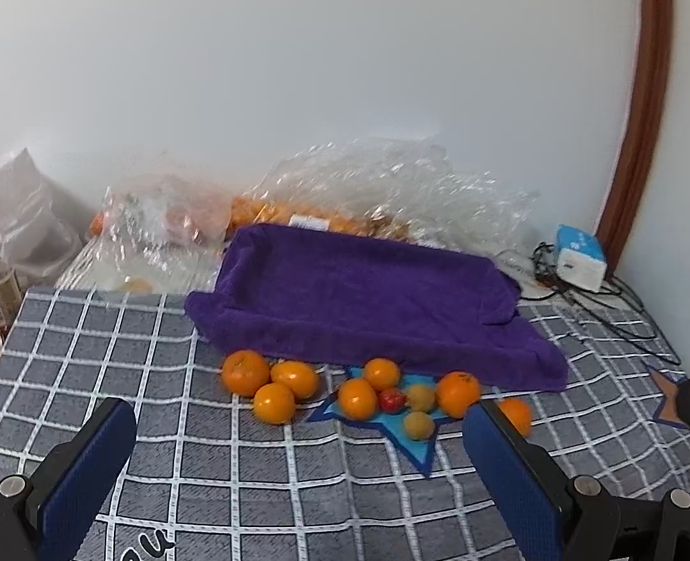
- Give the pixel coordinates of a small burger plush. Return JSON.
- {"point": null}
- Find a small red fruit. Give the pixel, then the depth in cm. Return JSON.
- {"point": [392, 400], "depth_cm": 32.5}
